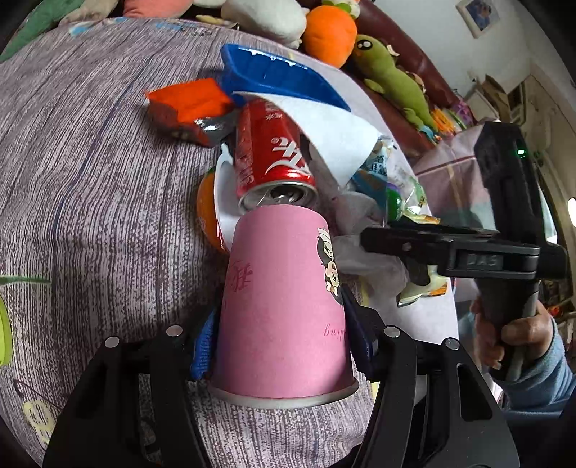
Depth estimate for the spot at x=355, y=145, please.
7.4 in
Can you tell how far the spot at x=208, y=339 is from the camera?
3.1 in
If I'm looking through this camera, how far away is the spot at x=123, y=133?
5.5 in
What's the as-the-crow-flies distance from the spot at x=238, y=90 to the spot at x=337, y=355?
7.8 in
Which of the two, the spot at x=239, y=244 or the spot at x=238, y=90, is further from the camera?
The spot at x=238, y=90
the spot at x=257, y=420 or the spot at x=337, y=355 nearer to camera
The spot at x=337, y=355
